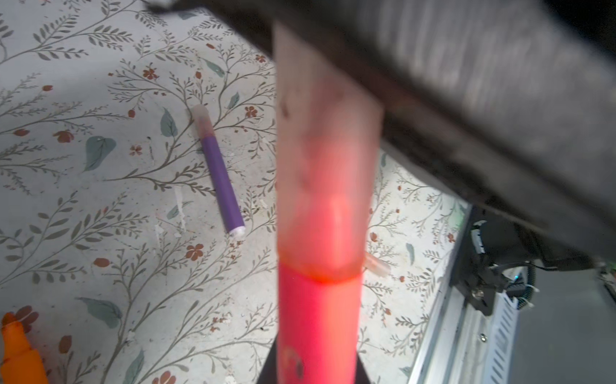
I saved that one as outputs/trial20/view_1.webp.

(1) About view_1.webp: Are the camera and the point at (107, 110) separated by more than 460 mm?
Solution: no
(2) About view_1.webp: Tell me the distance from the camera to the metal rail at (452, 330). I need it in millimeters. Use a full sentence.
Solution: Seen from the camera, the metal rail at (452, 330) lies at a depth of 299 mm.
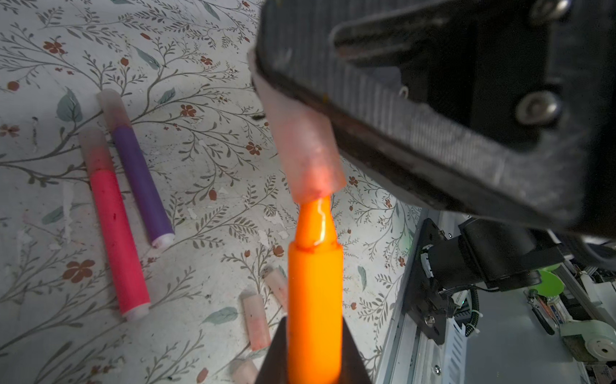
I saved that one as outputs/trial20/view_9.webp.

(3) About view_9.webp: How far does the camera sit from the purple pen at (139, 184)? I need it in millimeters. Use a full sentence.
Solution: The camera sees the purple pen at (139, 184) at a depth of 186 mm.
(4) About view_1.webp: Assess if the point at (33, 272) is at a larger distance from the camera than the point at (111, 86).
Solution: no
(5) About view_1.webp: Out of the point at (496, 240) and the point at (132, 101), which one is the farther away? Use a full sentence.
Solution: Between the point at (132, 101) and the point at (496, 240), the one that lies farther from the camera is the point at (496, 240).
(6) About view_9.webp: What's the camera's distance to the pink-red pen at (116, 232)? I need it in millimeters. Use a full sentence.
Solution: The camera is separated from the pink-red pen at (116, 232) by 163 mm.
